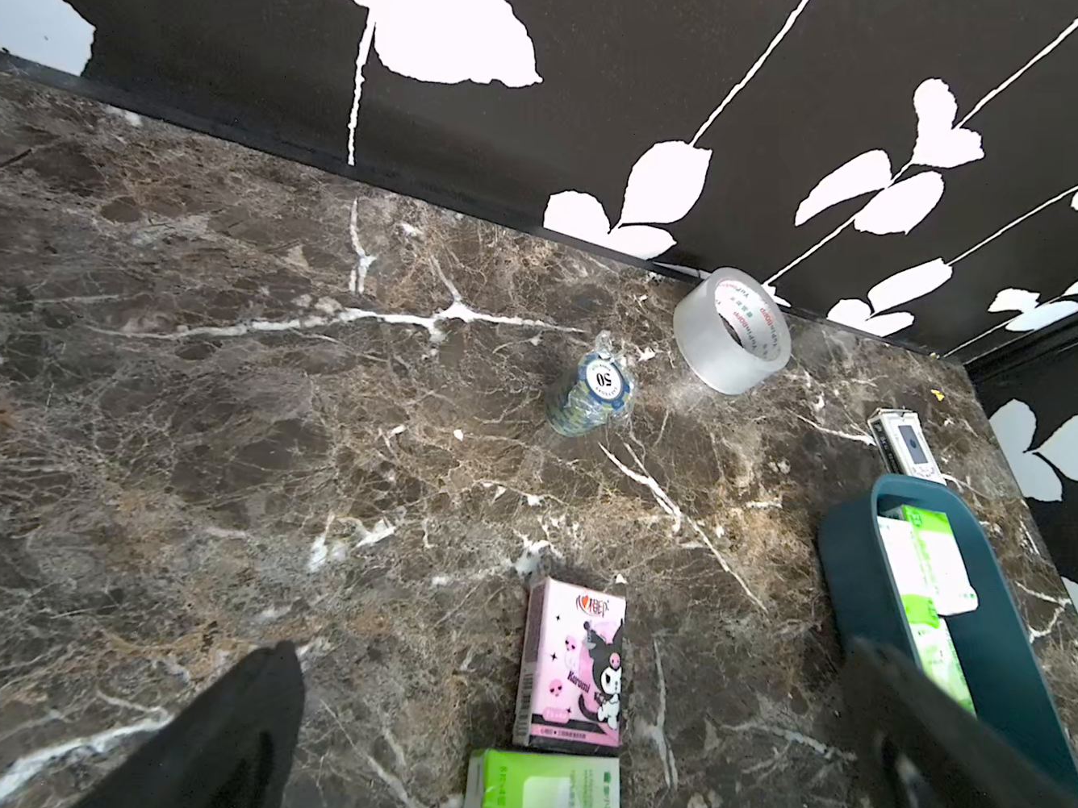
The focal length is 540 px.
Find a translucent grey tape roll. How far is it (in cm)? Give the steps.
Position in the image: (728, 356)
Edges: (698, 286), (764, 377)
Size in the image = √((764 − 698)² + (377 − 286)²) = 112 px
Physical size ≈ 9.2 cm
Depth = focal length × physical size / size in the image = 540 × 9.2 / 112 = 44.4 cm
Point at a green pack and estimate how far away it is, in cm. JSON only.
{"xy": [540, 807], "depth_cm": 24.6}
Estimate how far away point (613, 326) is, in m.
0.45
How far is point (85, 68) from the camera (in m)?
0.33
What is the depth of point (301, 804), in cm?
22.7
